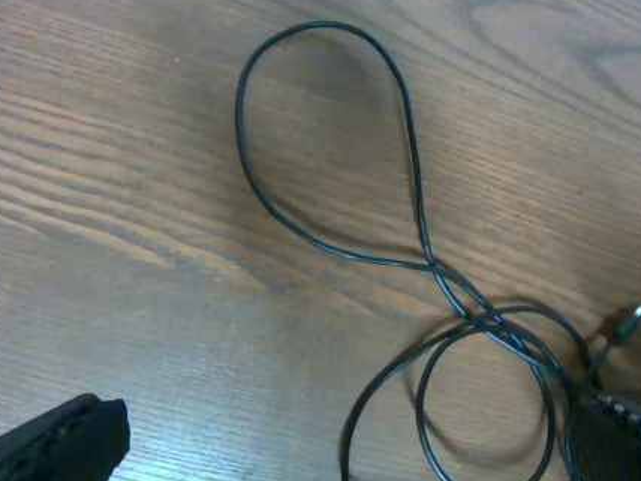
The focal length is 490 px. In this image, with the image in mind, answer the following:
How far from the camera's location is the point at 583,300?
0.34 metres

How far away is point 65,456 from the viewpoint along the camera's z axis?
75 millimetres

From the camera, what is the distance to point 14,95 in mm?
311

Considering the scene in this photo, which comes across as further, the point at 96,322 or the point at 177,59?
the point at 177,59

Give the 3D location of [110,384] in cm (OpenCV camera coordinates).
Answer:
(-12.1, 8.3, 28.7)

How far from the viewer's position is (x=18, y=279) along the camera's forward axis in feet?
0.95

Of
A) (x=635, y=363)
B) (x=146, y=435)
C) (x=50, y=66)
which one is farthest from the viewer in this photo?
(x=635, y=363)

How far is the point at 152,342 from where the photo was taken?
29.5 cm

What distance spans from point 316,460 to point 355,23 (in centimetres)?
30.2

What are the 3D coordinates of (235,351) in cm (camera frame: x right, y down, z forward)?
(-5.1, 6.8, 30.1)

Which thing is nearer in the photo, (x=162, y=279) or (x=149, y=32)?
(x=162, y=279)

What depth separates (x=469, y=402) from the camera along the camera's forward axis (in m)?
0.32

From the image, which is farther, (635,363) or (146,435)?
(635,363)

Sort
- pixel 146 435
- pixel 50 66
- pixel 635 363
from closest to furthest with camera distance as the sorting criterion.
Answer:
1. pixel 146 435
2. pixel 50 66
3. pixel 635 363

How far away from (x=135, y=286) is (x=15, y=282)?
0.214 ft

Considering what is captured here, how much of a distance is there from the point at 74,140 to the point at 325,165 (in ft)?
0.52

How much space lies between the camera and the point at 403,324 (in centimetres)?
32.0

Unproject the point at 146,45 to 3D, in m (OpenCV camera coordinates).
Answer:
(-0.114, -0.128, 0.331)

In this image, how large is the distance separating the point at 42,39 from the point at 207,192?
142 mm

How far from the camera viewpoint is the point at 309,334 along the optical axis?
309mm

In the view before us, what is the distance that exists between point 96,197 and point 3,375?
113 mm

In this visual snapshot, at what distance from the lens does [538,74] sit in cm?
37.5

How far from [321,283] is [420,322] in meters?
0.07
